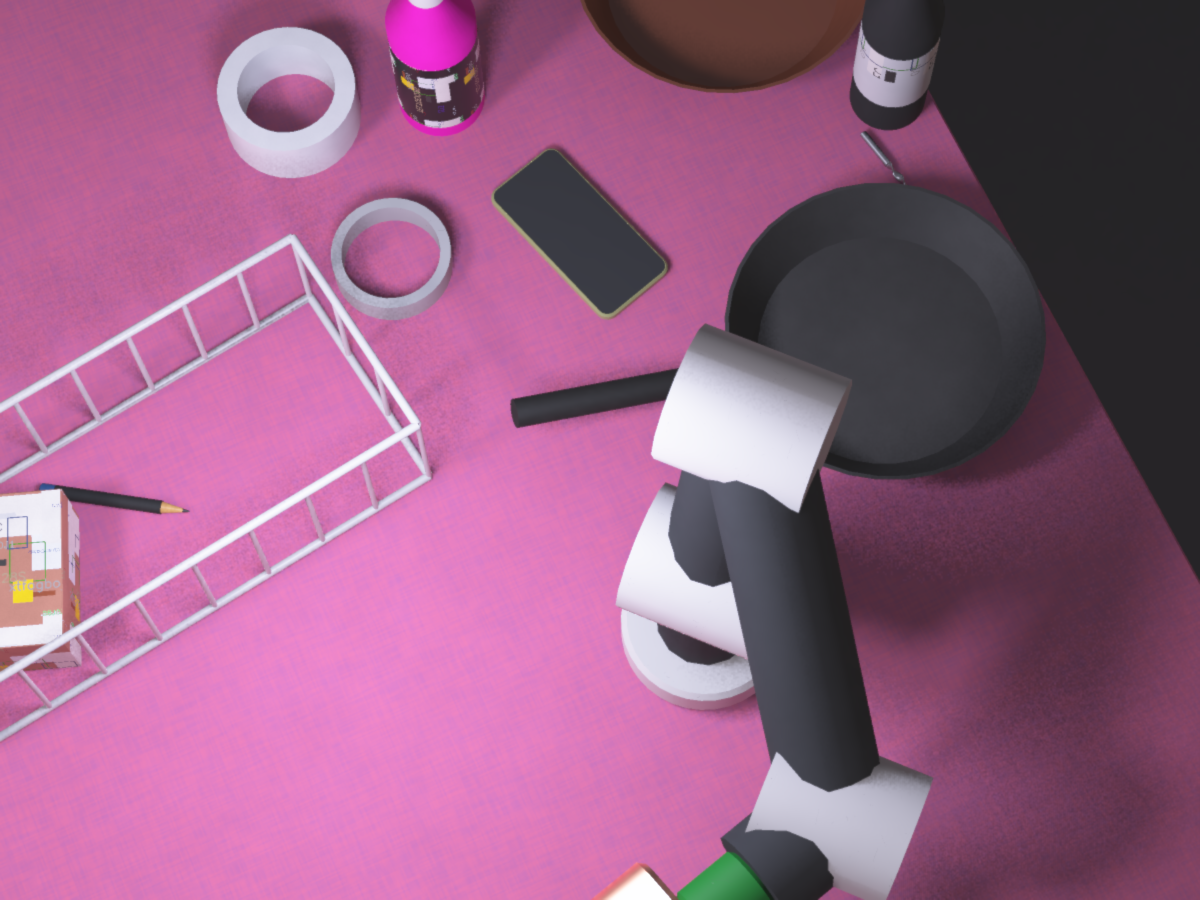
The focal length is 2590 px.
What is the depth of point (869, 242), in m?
2.006
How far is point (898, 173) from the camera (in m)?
2.025
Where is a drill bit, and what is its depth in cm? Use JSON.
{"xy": [882, 156], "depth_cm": 202.8}
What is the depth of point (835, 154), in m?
2.036
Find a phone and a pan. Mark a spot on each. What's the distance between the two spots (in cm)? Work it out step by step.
Phone: pixel (579, 233), depth ≈ 200.6 cm
Pan: pixel (878, 324), depth ≈ 198.2 cm
Difference across the image ≈ 24.0 cm
Depth difference = 200.6 − 198.2 = 2.4 cm
Distance = √(difference across the image² + depth difference²) = √(24.0² + 2.4²) = 24.1 cm
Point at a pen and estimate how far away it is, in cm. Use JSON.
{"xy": [115, 500], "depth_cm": 193.5}
